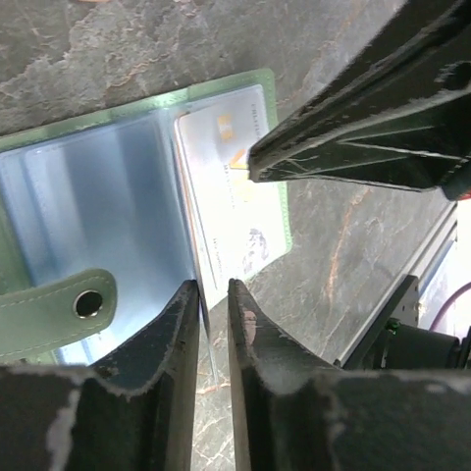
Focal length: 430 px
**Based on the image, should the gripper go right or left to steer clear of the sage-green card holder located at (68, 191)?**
right

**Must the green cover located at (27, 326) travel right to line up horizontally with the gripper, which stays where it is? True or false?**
True.

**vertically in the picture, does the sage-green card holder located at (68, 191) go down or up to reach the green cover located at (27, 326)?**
down

